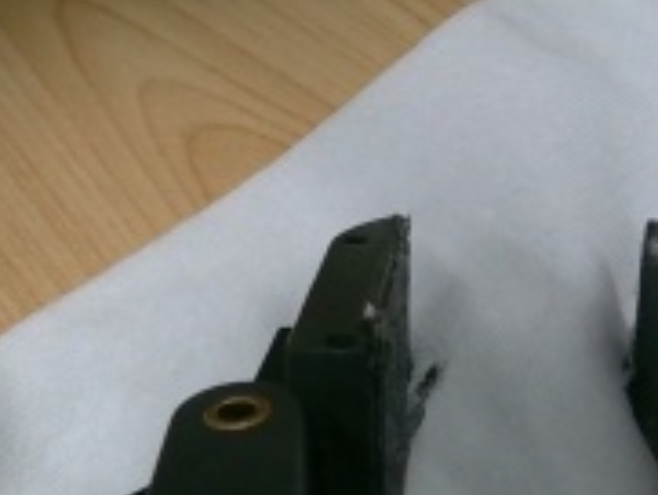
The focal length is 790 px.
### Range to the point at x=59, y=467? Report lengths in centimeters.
Around 9.8 cm.

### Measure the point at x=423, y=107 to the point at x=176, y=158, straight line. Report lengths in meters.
Estimated: 0.043 m.

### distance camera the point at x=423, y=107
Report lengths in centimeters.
The point at x=423, y=107 sits about 12.4 cm away.

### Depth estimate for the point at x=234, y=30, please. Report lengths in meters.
0.153 m from the camera.

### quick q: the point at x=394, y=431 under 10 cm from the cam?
yes

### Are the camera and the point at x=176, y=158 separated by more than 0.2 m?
no

